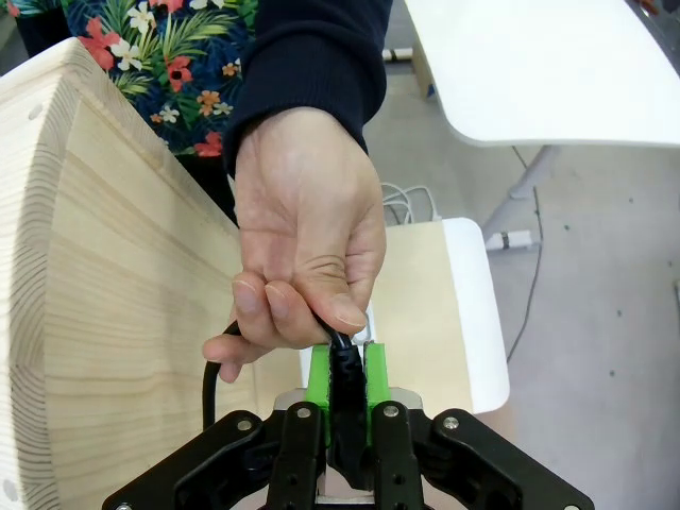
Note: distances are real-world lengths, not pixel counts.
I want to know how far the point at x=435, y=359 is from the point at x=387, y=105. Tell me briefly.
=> 4.9 feet or so.
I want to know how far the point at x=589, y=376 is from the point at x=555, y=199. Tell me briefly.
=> 2.4 feet or so.
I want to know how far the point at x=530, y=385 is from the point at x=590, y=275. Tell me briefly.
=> 1.7 feet or so.
